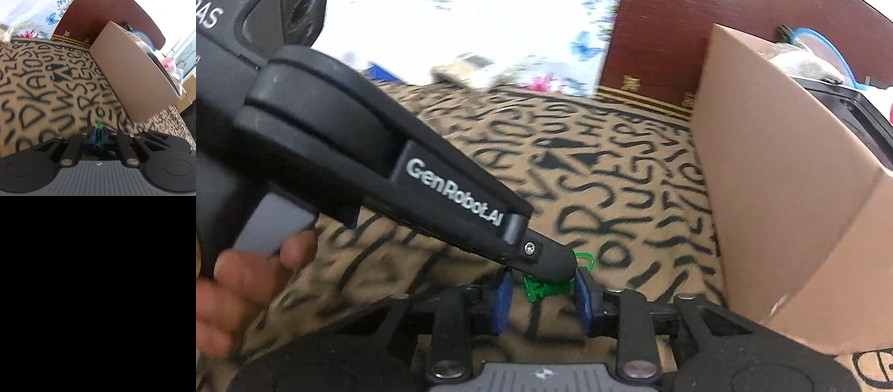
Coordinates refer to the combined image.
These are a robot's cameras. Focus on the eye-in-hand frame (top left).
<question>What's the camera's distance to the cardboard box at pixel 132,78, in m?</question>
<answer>Approximately 0.220 m.</answer>
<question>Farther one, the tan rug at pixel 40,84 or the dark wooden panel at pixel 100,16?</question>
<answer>The dark wooden panel.</answer>
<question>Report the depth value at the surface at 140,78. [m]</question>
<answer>Approximately 0.207 m.</answer>
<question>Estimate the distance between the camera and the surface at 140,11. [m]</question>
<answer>Approximately 0.282 m.</answer>
